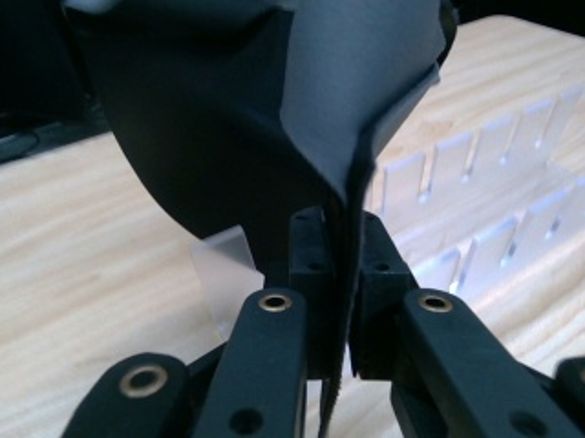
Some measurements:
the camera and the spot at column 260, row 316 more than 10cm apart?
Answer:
No.
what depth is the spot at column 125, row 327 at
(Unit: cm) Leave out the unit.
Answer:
23.0
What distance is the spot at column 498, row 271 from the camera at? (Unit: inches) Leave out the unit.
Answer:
8.6
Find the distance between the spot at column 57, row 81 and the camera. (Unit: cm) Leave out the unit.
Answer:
131.9
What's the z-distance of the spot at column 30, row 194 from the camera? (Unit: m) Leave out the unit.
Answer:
0.322
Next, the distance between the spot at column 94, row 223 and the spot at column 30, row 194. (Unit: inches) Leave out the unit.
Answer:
3.0
